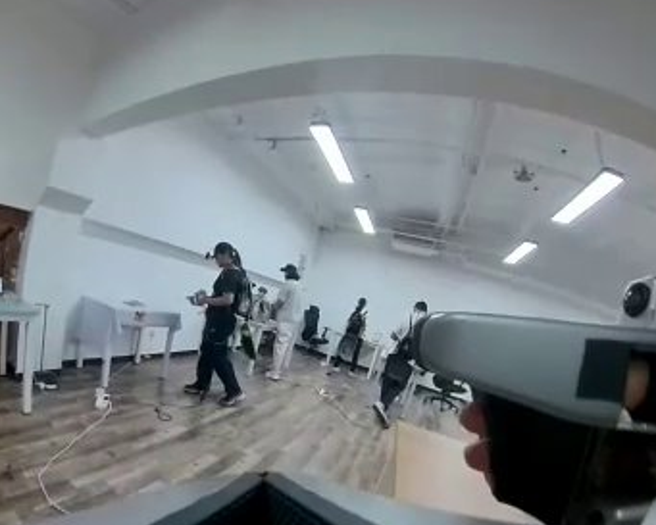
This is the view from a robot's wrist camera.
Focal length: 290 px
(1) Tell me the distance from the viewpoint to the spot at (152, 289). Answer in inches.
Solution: 113.7in
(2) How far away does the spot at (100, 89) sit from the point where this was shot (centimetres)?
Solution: 160.5cm
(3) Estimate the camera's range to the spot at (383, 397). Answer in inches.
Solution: 132.5in
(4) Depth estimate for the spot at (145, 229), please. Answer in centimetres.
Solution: 260.7cm
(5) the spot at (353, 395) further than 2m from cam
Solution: yep
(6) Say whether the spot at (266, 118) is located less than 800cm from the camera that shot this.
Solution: yep
